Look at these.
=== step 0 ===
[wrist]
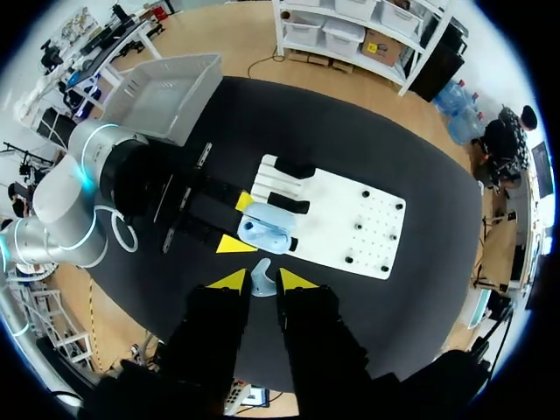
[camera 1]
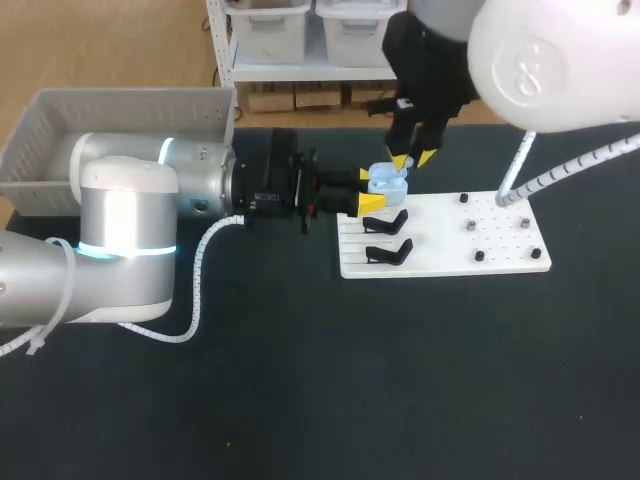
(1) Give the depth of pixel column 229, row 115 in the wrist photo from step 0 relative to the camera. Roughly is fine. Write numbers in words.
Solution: Thirty-six centimetres
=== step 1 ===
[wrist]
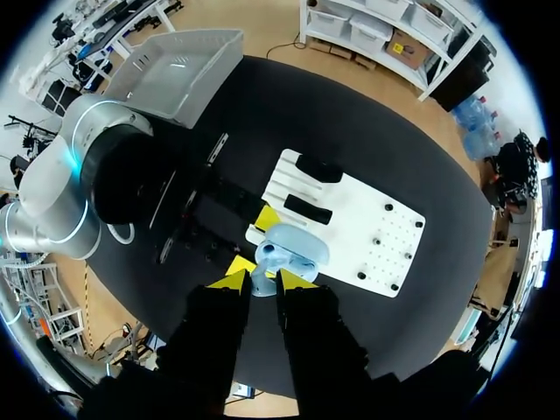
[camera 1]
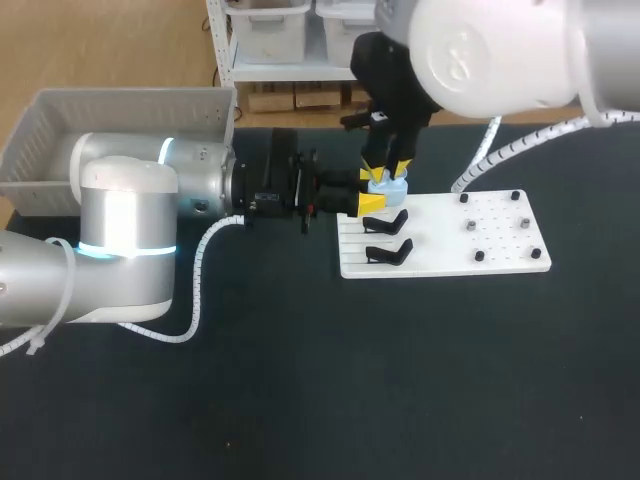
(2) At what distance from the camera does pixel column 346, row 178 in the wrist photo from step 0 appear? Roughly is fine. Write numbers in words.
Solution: Thirty-one centimetres
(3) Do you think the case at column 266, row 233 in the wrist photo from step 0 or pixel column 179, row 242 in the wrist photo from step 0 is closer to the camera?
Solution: The case at column 266, row 233 in the wrist photo from step 0
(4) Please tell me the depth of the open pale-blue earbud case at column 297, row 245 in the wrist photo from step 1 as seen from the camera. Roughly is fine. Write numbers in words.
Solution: Twelve centimetres
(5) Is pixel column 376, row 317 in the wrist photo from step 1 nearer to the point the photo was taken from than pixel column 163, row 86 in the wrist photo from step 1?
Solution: Yep
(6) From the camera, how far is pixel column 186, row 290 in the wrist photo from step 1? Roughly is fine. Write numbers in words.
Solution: Twenty-nine centimetres
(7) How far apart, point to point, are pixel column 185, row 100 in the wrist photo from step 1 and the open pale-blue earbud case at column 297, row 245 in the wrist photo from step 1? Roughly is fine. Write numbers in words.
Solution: Twenty-seven centimetres
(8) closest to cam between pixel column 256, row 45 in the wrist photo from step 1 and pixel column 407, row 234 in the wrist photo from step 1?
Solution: Pixel column 407, row 234 in the wrist photo from step 1
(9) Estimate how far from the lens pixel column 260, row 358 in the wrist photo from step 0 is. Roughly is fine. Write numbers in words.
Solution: Twenty-eight centimetres
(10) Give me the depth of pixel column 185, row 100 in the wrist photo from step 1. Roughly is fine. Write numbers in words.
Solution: Twenty-four centimetres
